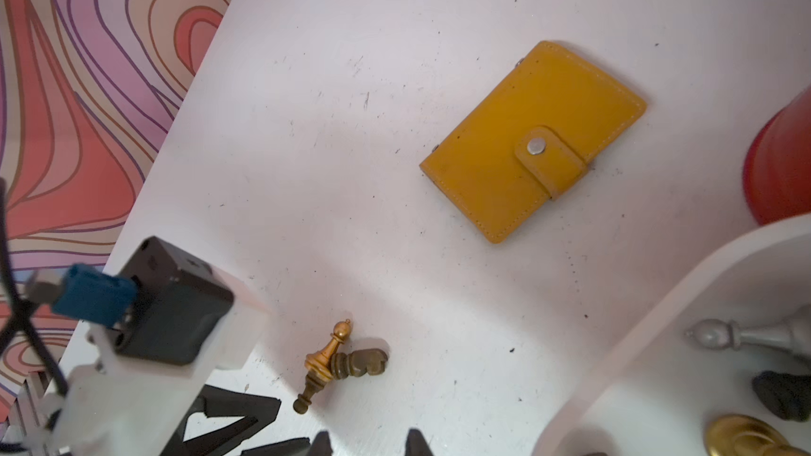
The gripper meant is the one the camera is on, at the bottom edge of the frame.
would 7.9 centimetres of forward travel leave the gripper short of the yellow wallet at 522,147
Yes.
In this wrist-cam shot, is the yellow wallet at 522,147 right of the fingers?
Yes.
